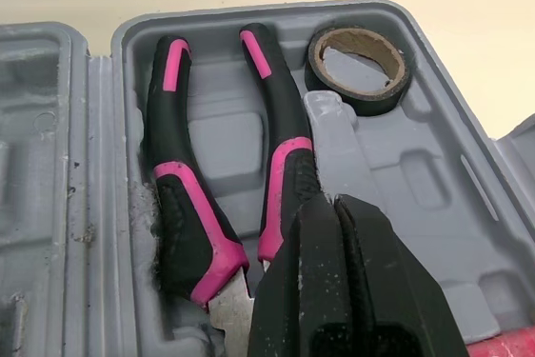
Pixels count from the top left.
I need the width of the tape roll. roughly 1.7 inches
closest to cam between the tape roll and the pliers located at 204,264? the pliers
